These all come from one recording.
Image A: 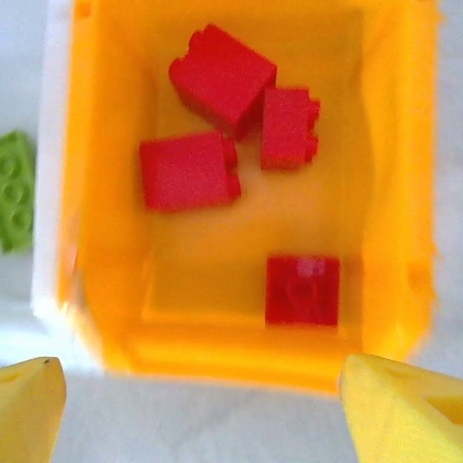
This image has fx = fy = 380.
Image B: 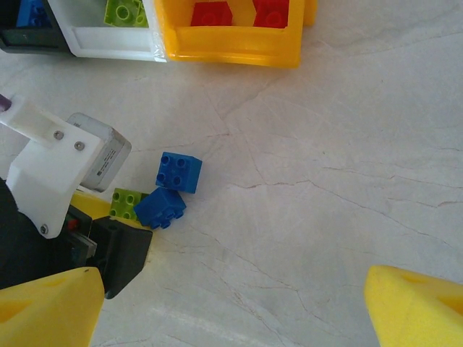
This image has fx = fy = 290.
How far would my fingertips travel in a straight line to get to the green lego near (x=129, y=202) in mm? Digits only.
187
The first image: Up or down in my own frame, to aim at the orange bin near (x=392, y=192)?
up
